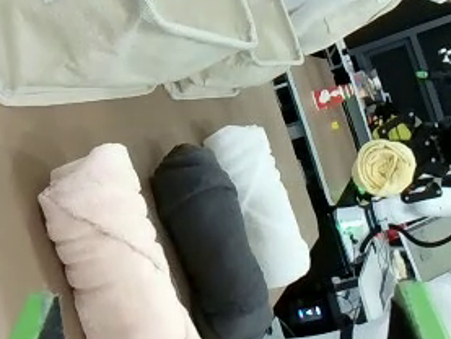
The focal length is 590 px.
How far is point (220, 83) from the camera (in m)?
0.761
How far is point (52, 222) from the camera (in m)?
0.388
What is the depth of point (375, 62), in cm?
452.6
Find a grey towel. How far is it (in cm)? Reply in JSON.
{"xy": [196, 194], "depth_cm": 55.1}
